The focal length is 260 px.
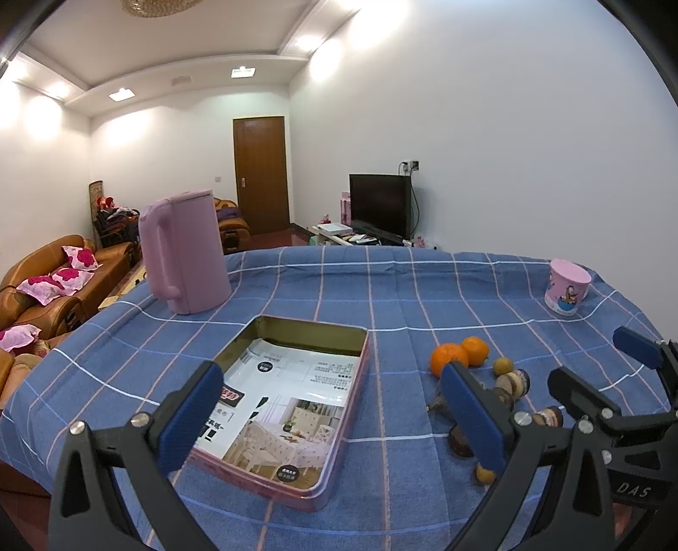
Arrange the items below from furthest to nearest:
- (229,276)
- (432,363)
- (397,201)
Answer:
1. (397,201)
2. (229,276)
3. (432,363)

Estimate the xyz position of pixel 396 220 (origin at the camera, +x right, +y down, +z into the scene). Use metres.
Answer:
(0.404, -0.391, 1.782)

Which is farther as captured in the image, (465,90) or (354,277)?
(465,90)

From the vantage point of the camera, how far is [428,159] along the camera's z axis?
154.0 centimetres

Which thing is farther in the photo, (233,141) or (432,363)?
(233,141)

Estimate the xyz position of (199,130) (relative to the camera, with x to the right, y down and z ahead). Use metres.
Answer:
(-2.203, -2.376, 3.298)

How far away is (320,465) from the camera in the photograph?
176mm

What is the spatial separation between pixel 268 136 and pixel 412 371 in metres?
4.531

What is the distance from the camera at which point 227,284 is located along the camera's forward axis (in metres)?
0.484

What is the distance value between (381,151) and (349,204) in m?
0.609

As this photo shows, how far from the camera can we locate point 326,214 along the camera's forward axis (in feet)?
10.583

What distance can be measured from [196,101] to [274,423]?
15.486ft

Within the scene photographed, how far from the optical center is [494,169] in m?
1.113

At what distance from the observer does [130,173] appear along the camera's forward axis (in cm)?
294.6

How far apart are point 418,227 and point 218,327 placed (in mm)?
1650

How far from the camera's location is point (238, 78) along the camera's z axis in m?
3.065

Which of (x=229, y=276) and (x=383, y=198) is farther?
(x=383, y=198)

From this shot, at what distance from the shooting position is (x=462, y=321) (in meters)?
0.381

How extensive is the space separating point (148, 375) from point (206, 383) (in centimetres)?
27.5

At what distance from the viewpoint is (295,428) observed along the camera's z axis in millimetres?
214

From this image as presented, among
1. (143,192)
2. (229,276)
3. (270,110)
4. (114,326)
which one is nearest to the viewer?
(114,326)

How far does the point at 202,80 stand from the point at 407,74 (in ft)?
10.901

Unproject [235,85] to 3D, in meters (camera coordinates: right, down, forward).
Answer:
(-1.687, -3.214, 3.287)
